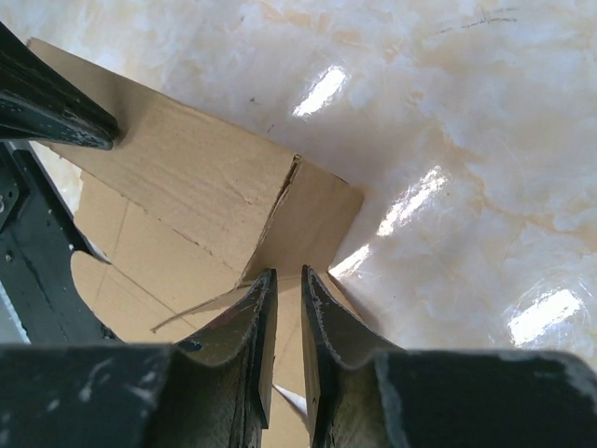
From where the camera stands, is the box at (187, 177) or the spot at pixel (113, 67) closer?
The box at (187, 177) is nearer the lens.

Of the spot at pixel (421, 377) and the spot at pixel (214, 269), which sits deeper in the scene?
Looks like the spot at pixel (214, 269).

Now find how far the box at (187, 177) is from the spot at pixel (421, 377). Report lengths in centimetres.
Roughly 13.3 cm in a straight line.

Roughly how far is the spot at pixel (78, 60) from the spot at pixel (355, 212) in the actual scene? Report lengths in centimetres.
Close to 15.9 cm.

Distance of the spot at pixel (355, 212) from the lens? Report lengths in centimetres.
20.8 cm or so.

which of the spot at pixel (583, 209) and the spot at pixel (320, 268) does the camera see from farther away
The spot at pixel (320, 268) is farther.

